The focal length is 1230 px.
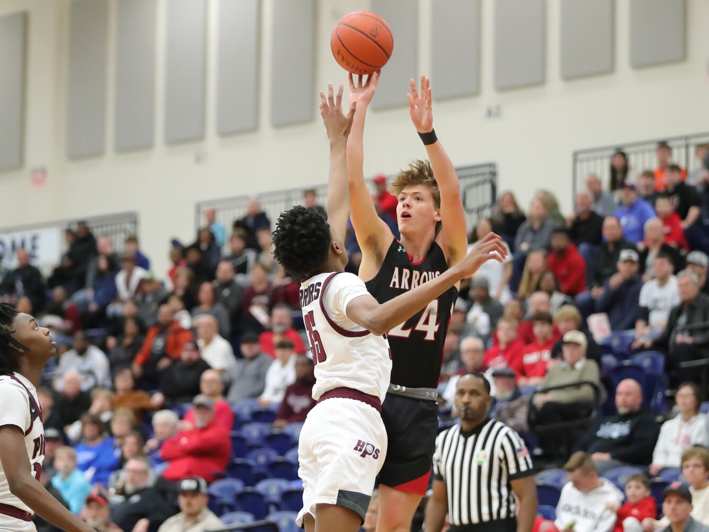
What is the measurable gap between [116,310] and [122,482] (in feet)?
23.0

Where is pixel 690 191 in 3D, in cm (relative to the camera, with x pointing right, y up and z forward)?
(426, 94, 1556)

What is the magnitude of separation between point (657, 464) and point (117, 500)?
5.15 meters

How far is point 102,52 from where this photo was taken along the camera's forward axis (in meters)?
24.5

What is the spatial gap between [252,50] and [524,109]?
562 centimetres

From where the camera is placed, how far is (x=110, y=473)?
1351 cm

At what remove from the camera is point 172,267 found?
21.7 meters

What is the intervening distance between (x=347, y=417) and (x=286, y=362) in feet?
30.6

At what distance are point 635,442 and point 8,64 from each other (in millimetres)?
18591

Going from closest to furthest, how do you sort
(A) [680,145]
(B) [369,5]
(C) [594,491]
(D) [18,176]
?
(C) [594,491] → (A) [680,145] → (B) [369,5] → (D) [18,176]

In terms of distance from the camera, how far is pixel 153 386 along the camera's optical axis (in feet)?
53.4

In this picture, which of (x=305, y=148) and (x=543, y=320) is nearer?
(x=543, y=320)

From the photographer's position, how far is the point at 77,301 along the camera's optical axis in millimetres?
19871

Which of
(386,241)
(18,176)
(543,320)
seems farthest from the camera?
(18,176)

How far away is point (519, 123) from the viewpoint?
785 inches

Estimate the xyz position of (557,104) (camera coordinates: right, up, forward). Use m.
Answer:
(3.22, 2.57, 19.56)

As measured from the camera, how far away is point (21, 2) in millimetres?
25740

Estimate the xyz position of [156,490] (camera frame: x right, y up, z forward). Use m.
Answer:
(-1.89, -2.14, 11.81)

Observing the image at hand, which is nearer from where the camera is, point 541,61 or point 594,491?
point 594,491

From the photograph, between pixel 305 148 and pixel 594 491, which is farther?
pixel 305 148

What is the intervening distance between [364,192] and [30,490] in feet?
6.81

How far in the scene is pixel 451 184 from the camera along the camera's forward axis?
5981 millimetres

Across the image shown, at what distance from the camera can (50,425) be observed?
1484 centimetres
